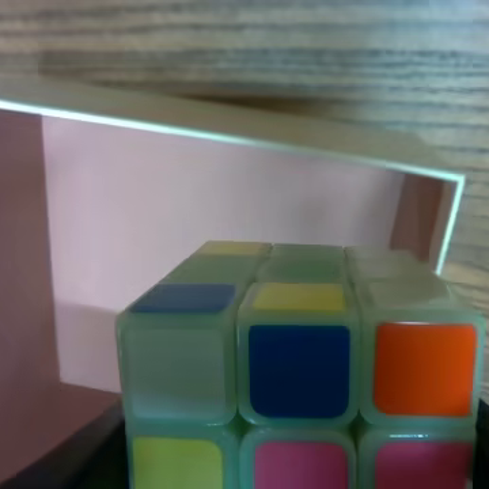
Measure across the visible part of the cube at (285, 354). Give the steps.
True span ≈ 1.8 cm
Edges: (238, 354), (357, 354)
Span in pixels = 357 - 238 = 119 px
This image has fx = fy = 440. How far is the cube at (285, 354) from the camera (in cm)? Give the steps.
Distance = focal length * true span / span in pixels = 440 * 1.8 / 119 = 6.7 cm
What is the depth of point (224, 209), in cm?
23.3
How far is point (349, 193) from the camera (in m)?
0.222
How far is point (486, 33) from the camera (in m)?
0.192
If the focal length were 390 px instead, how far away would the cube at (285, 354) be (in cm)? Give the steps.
Distance = focal length * true span / span in pixels = 390 * 1.8 / 119 = 5.9 cm
